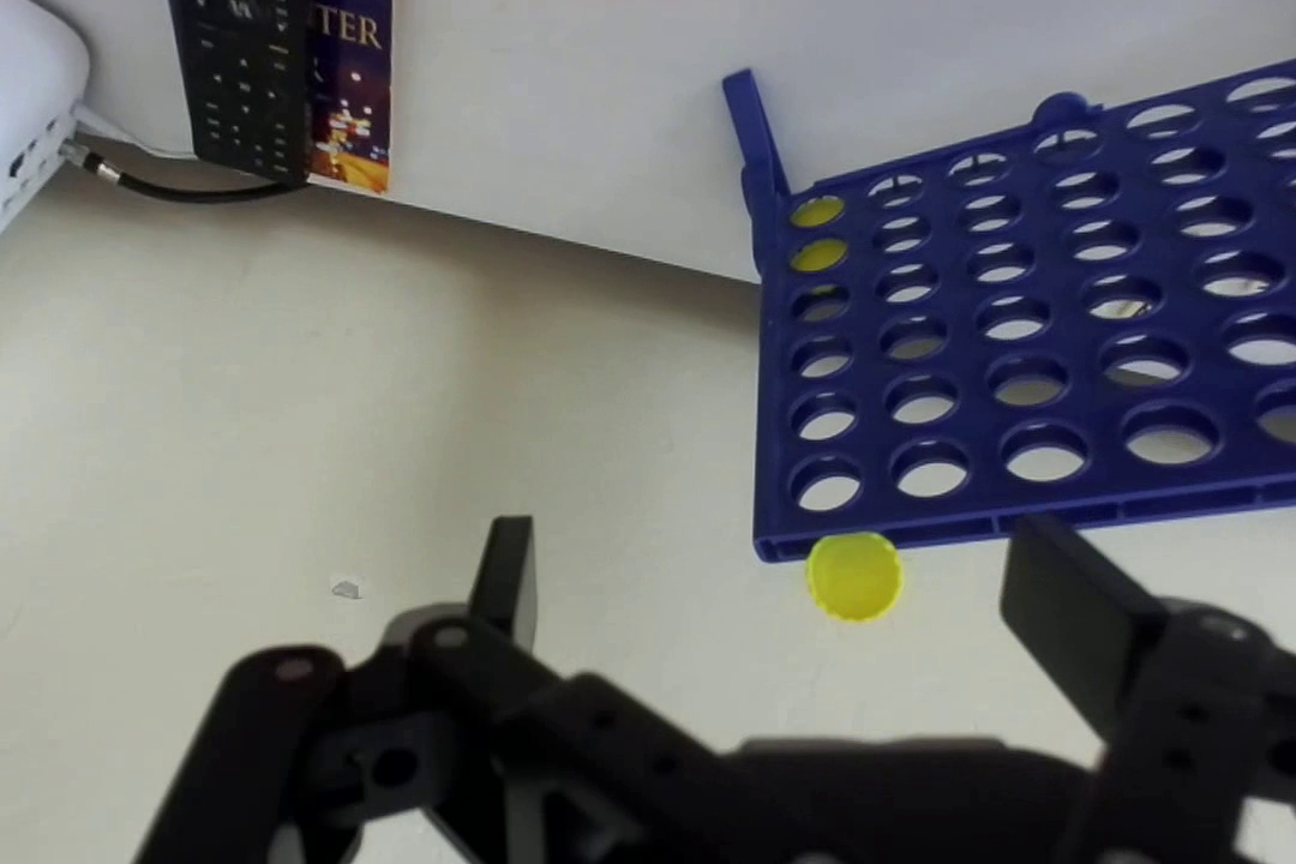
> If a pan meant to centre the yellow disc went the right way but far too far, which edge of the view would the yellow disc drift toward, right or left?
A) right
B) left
B) left
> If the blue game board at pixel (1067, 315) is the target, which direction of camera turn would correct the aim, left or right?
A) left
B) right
B) right
